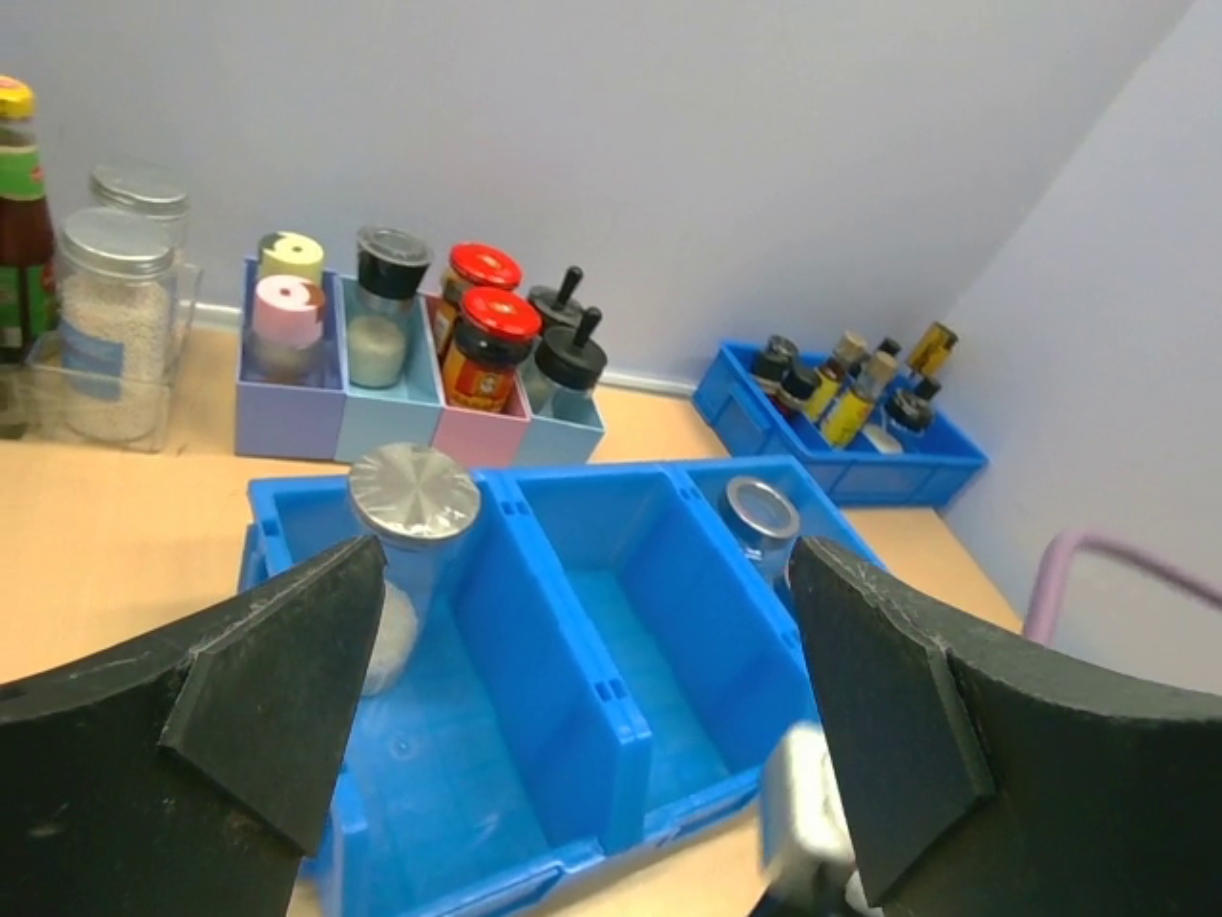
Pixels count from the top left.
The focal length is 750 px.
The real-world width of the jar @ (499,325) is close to 2.2 inches.
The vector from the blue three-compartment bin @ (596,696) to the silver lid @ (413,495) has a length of 5.6 inches.
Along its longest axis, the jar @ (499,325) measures 3.8 inches.
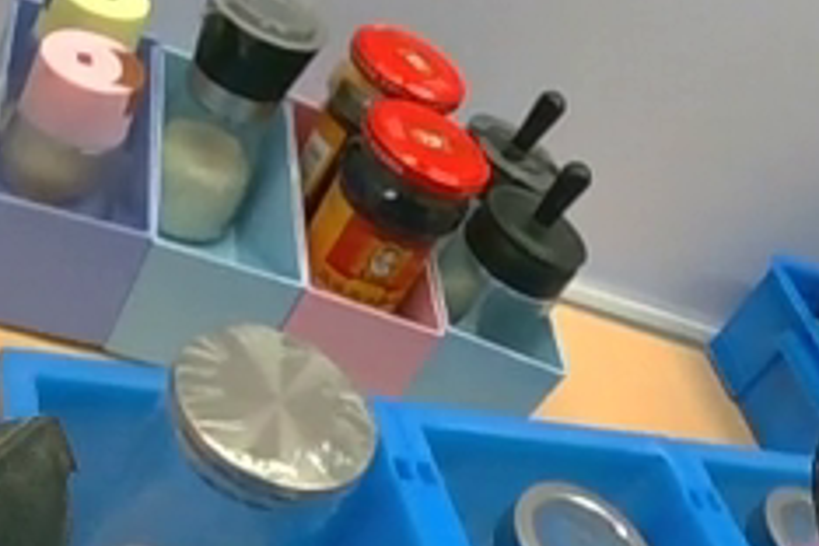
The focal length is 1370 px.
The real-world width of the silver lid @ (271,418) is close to 2.6 inches.
